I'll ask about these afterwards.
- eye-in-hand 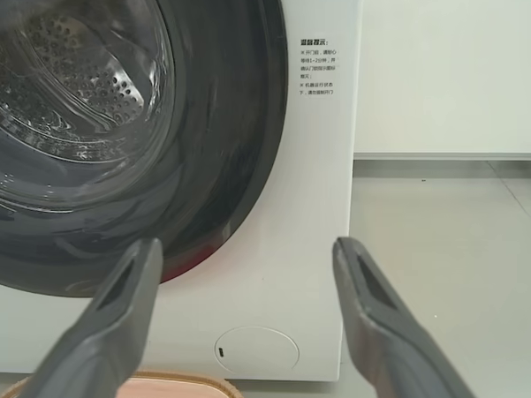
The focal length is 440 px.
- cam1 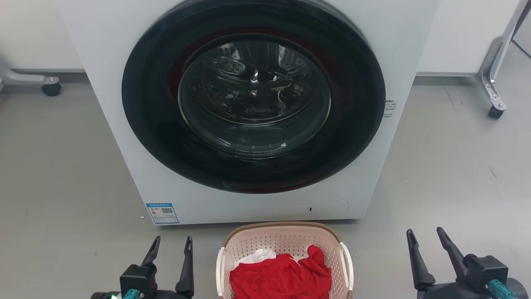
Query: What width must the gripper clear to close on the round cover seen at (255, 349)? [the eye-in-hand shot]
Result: 10.5 centimetres wide.
